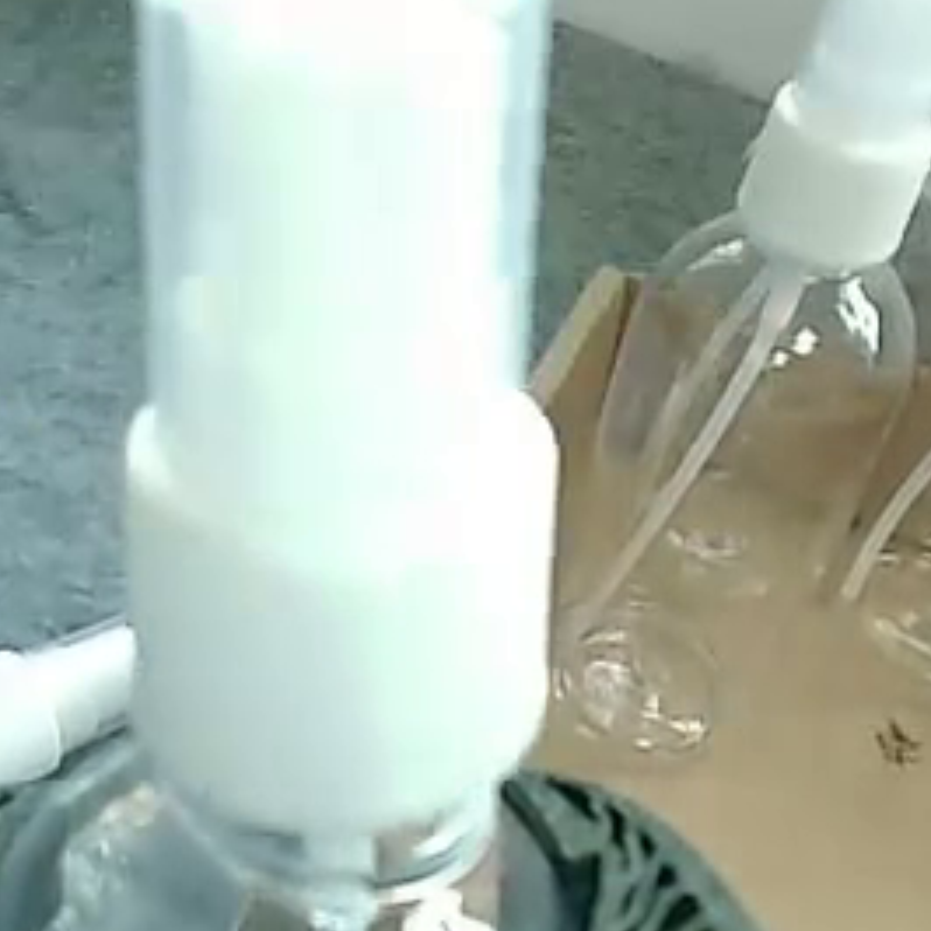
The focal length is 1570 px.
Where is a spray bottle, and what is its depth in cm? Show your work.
Pixel: (764, 362)
Edges: (651, 277), (904, 389)
Size in the image = sqrt((904 - 651)^2 + (389 - 277)^2) = 277 px
Actual size: about 4.2 cm
Distance = focal length * actual size / size in the image = 1570 * 4.2 / 277 = 23.8 cm
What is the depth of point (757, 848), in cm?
26.7
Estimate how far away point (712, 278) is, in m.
0.235
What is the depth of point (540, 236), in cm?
40.8
